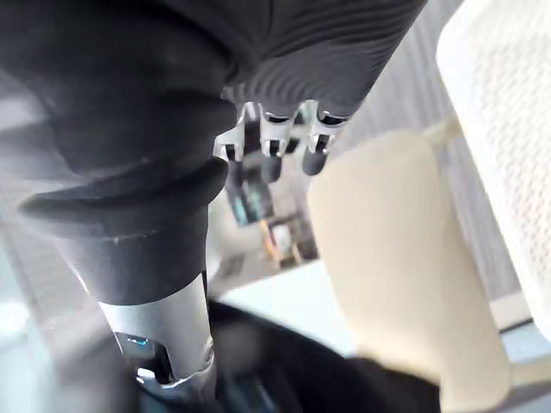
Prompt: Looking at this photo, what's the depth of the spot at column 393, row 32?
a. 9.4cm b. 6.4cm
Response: b

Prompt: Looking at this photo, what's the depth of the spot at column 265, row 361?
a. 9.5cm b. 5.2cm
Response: a

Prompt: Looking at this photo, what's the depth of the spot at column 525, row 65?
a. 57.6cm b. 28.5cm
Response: b

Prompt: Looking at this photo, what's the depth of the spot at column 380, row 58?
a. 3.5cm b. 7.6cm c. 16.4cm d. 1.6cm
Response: b

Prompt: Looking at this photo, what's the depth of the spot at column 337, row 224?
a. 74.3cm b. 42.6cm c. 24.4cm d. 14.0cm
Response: b

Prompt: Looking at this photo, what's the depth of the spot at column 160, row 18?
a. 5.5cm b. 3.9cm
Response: b

